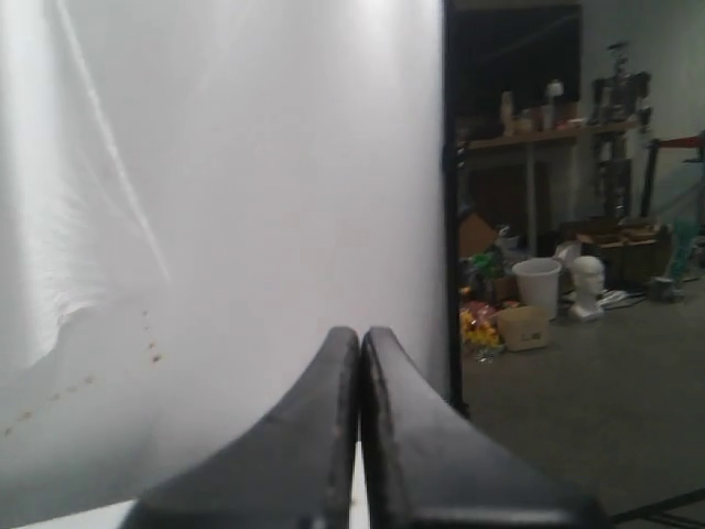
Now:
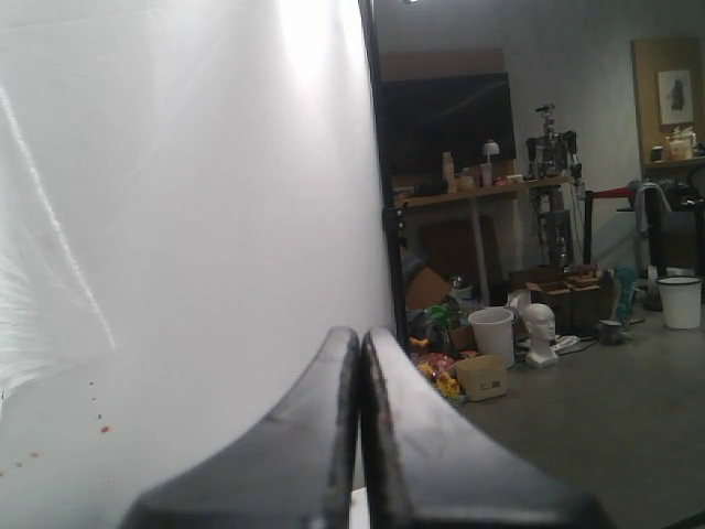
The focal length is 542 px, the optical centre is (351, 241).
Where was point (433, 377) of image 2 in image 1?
[471, 325]
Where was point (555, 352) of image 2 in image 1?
[601, 306]
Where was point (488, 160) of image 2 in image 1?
[550, 102]
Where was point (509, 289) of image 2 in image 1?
[558, 240]
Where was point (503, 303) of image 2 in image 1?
[551, 254]
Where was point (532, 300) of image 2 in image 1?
[582, 252]
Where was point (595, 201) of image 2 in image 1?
[661, 150]
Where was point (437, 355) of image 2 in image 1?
[479, 304]
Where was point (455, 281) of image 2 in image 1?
[502, 230]
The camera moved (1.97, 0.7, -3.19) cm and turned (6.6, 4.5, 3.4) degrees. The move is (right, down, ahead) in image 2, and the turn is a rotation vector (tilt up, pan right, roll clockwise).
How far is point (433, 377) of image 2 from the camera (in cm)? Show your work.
Same point in image 1: (471, 325)
Lens distortion: small
With the camera's turn undone = (471, 325) rotated by (-6.6, -4.5, -3.4) degrees = (436, 382)
Parallax in y = 382 - 377 = 5 px, too small to triangulate
Depth: about 290.8 cm
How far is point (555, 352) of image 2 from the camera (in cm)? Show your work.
Same point in image 1: (601, 306)
Lens distortion: small
With the camera's turn undone = (601, 306) rotated by (-6.6, -4.5, -3.4) degrees = (560, 354)
Parallax in x = 560 - 555 = 5 px, too small to triangulate
Depth: about 329.9 cm
